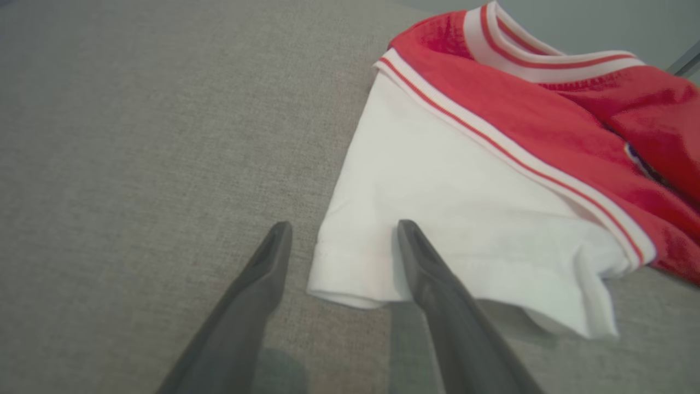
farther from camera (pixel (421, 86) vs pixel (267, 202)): pixel (421, 86)
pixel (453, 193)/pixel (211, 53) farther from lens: pixel (211, 53)
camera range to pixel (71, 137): 0.11m
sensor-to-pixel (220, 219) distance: 0.10m
